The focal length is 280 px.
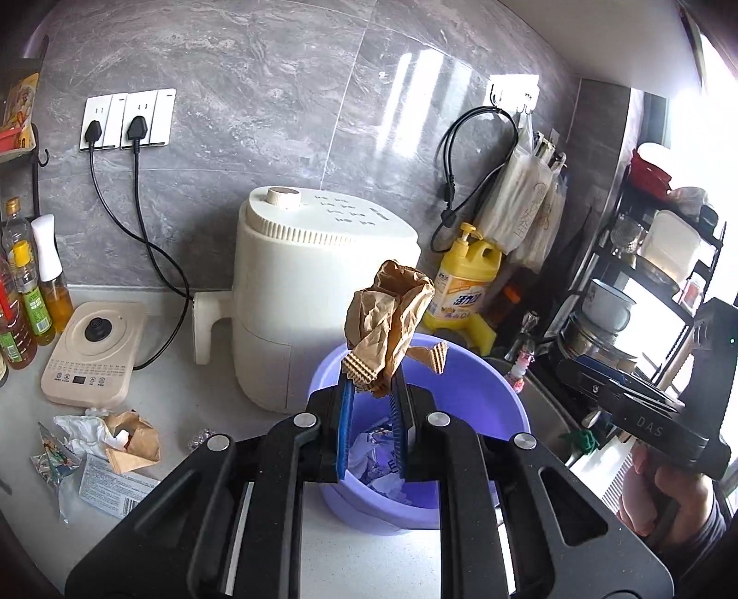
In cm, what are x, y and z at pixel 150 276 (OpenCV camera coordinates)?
(-38.8, -3.4, 39.7)

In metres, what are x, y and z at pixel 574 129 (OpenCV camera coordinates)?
(0.562, -0.454, 0.521)

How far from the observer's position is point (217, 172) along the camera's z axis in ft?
1.188

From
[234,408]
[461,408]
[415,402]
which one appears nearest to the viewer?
[415,402]

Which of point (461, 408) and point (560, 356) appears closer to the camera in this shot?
point (461, 408)

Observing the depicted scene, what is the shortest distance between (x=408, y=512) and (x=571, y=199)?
2.456 ft

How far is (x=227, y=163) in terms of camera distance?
14.20 inches

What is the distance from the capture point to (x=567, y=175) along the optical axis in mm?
525

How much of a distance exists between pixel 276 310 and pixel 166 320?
32.4 cm

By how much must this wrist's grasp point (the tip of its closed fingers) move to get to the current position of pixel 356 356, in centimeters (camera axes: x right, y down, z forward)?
(-0.4, -1.1, -2.3)

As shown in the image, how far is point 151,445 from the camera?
0.704 ft

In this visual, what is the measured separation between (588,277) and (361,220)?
606 mm

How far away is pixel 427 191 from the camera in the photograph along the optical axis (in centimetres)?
51.3

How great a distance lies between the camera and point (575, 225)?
55.0 cm

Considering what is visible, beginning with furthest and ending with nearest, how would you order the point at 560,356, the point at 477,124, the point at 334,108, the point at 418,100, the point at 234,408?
1. the point at 560,356
2. the point at 477,124
3. the point at 418,100
4. the point at 334,108
5. the point at 234,408

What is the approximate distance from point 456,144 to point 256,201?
0.399 metres

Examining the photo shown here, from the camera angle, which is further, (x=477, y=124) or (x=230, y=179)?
(x=477, y=124)

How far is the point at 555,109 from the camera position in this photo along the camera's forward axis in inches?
19.13

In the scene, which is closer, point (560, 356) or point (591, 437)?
point (591, 437)

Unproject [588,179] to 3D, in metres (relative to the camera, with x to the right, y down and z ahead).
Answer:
(0.556, -0.294, 0.514)

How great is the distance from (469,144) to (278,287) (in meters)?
0.468

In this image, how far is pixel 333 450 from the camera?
0.227 ft

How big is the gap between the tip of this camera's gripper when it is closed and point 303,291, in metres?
0.144

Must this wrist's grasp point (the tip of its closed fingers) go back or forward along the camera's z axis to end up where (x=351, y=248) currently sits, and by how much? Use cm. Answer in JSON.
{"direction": "forward", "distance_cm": 11.9}

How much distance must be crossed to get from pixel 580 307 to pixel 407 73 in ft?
2.092

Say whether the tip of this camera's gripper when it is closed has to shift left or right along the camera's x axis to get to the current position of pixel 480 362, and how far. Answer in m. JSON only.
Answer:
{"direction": "right", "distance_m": 0.117}

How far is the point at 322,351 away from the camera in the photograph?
297 mm
